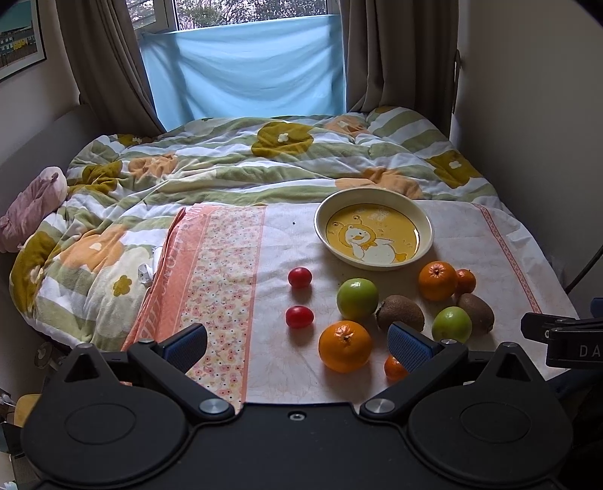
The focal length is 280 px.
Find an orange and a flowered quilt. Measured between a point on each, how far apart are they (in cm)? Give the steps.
Orange: pixel (344, 344), depth ≈ 29.6 cm
Flowered quilt: pixel (76, 286), depth ≈ 65.6 cm
Gap across the image ≈ 72.0 cm
Depth gap = 65.6 - 29.6 = 36.0 cm
Total distance = √(gap across the image² + depth gap²) = √(72.0² + 36.0²) = 80.5 cm
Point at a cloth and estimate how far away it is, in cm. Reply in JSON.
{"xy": [398, 46], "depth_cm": 98.9}
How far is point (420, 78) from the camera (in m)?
1.168
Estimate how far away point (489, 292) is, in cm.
37.4
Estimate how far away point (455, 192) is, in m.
0.838
